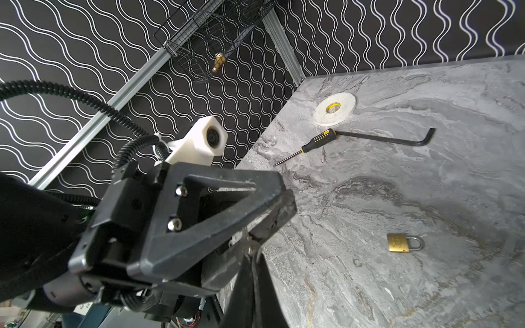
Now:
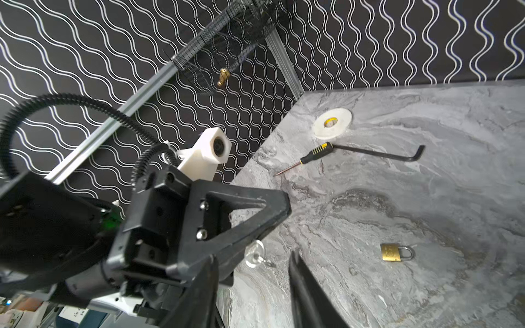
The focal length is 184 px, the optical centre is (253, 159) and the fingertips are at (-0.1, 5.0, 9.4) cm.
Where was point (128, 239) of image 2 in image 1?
[94, 236]
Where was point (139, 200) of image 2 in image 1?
[113, 191]
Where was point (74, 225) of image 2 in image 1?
[44, 227]
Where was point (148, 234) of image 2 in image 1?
[121, 231]
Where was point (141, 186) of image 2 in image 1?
[119, 176]
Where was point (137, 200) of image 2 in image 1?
[110, 191]
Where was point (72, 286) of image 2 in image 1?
[49, 293]
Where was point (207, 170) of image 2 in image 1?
[201, 161]
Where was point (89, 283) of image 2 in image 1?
[67, 290]
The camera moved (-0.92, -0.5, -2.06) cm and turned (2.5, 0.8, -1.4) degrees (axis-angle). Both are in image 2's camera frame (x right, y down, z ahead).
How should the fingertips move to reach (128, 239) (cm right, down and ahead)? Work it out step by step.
In image 1: (94, 236)
Lens distortion: small
Without the rotation = (94, 236) rotated by (-2.5, -0.8, 1.4) degrees = (84, 243)
Disparity in x = 84 - 128 = -44 px
Pixels from centre = 84 - 253 = -169 px
Depth = (focal length * move right - pixels from centre * move ahead) / disparity = (184 * (-0.92) - (-169) * (-2.06)) / (-44) = (-169.28 - 348.14) / (-44) = -517.42 / (-44) = 11.8 cm
Right of the camera ~ -8.0 cm
Down from the camera ~ 4.8 cm
Offset = (right, down, depth) - fingertips = (-8.0, 4.8, 11.8) - (-0.1, 5.0, 9.4) = (-7.9, -0.2, 2.4) cm
Between the fingers? no
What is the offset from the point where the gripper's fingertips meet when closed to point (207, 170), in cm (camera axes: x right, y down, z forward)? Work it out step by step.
In image 1: (201, 161)
Lens distortion: small
Without the rotation = (201, 161) rotated by (-2.5, -0.8, 1.4) degrees = (198, 168)
Disparity in x = 198 - 207 = -9 px, too small to triangulate
Depth ~ 20.0 cm
Right of the camera = (x - centre x) * depth / focal length = (207 - 253) * 20.0 / 184 = -5.0 cm
Down from the camera = (y - centre y) * depth / focal length = (170 - 159) * 20.0 / 184 = 1.2 cm
Offset = (right, down, depth) - fingertips = (-5.0, 1.2, 20.0) - (-0.1, 5.0, 9.4) = (-4.9, -3.8, 10.6) cm
Between the fingers? no
